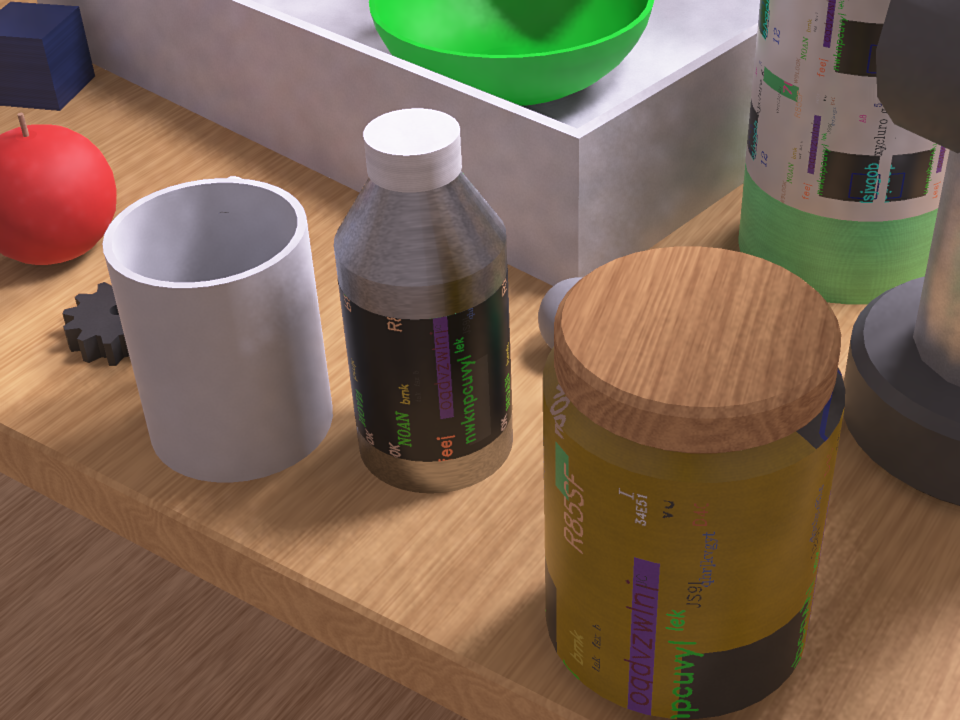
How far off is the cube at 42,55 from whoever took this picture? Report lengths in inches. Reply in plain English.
In this image, the depth of the cube at 42,55 is roughly 27.6 in.

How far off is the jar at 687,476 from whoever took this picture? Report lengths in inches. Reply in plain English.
In this image, the depth of the jar at 687,476 is roughly 13.2 in.

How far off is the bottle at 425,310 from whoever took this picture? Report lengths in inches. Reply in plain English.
In this image, the depth of the bottle at 425,310 is roughly 16.9 in.

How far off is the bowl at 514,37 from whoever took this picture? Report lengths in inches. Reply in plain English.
In this image, the depth of the bowl at 514,37 is roughly 29.6 in.

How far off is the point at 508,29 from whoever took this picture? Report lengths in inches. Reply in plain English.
In this image, the depth of the point at 508,29 is roughly 29.7 in.

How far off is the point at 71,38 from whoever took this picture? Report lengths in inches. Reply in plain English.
In this image, the depth of the point at 71,38 is roughly 28.5 in.

